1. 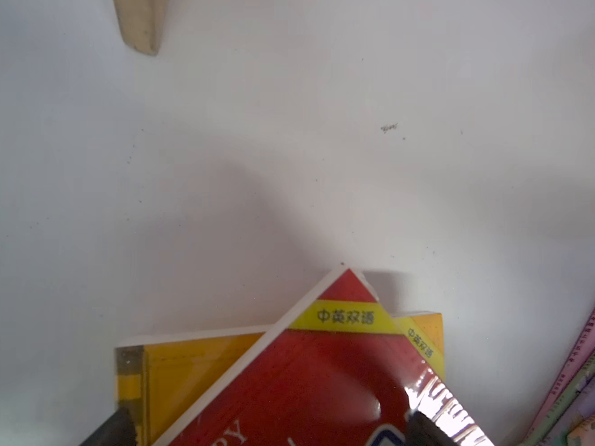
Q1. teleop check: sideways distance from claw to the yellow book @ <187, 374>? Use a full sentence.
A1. The arm's lateral step to align the jaws with the yellow book @ <187, 374> is 3 cm left.

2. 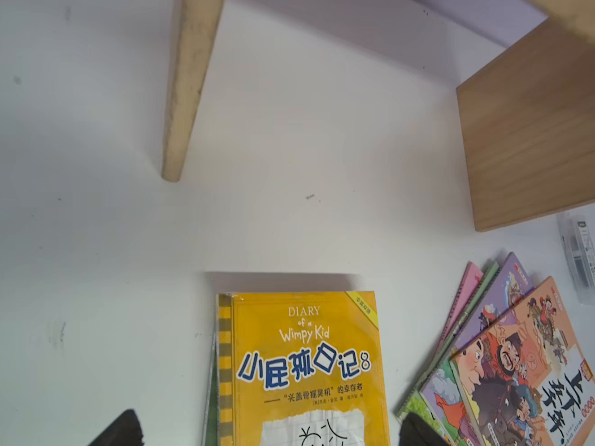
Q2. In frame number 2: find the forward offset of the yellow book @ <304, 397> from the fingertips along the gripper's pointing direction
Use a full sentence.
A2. In the gripper's forward direction, the gap from the tips to the yellow book @ <304, 397> measures 10 cm.

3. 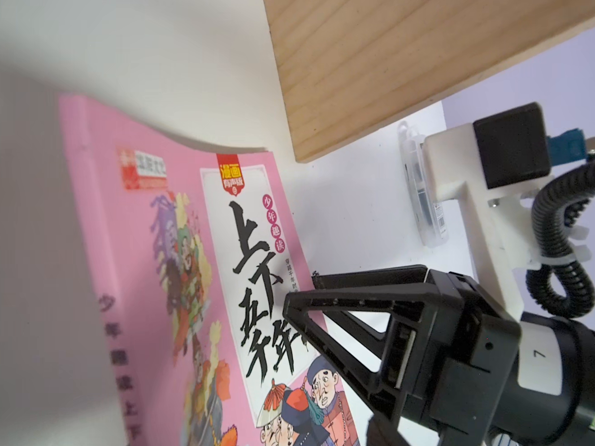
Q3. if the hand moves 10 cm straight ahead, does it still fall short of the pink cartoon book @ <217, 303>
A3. no

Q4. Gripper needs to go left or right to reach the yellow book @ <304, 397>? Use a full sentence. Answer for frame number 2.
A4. Horizontally, the yellow book @ <304, 397> is offset from the gripper to the right.

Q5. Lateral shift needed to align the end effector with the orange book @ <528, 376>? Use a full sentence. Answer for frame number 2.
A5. The side-to-side move that centers the gripper on the orange book @ <528, 376> is 31 cm right.

